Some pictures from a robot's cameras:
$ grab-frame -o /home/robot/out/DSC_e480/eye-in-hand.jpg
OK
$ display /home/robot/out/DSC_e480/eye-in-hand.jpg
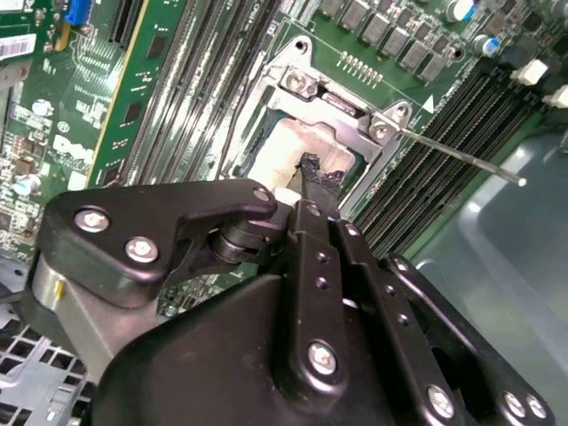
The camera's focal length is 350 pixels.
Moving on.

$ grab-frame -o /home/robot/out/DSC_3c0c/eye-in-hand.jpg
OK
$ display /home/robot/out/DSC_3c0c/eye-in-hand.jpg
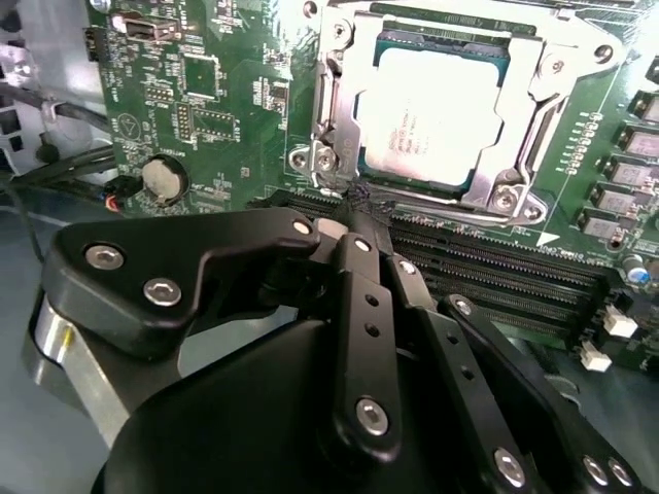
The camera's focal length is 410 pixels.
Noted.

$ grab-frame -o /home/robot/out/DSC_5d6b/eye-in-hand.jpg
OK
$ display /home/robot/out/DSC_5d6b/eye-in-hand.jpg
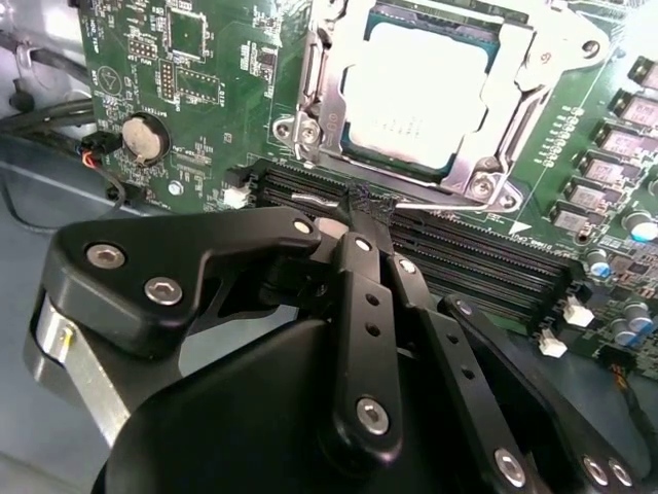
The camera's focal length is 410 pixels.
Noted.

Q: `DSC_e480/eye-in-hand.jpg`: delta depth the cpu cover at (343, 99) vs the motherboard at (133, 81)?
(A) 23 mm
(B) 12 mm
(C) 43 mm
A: A
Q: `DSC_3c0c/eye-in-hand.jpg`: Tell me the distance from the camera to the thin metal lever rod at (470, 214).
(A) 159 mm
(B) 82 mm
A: A
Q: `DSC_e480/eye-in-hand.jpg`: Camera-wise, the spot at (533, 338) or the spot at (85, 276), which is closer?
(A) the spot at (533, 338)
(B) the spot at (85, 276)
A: B
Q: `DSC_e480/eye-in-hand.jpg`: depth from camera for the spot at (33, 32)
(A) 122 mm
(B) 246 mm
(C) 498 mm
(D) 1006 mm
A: A
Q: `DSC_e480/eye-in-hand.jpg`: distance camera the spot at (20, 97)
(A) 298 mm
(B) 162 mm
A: B
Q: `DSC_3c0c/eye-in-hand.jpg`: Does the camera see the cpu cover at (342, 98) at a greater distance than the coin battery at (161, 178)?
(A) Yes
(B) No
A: B
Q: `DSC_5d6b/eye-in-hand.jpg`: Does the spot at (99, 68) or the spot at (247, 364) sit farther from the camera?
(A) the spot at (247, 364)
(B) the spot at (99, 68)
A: B
